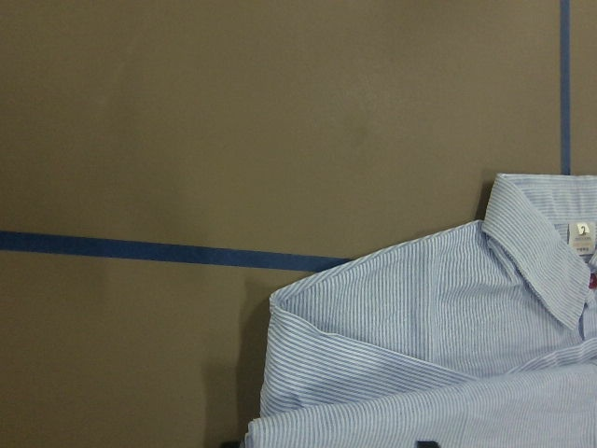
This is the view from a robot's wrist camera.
camera to the spot at (340, 155) distance pls
[cm] Reply in plain English.
Roughly 27.8 centimeters from the viewpoint.
What depth does the camera see the spot at (262, 266) at, in cm? Reply in plain English.
It's 25.8 centimeters away.
Checking: how far is the spot at (264, 233) from the spot at (551, 160), in cm? Reply in plain English.
23.0 centimeters or so.
Please tell me the depth of the spot at (210, 105) as seen from the camera. [cm] Reply in plain English.
Somewhere near 25.6 centimeters.
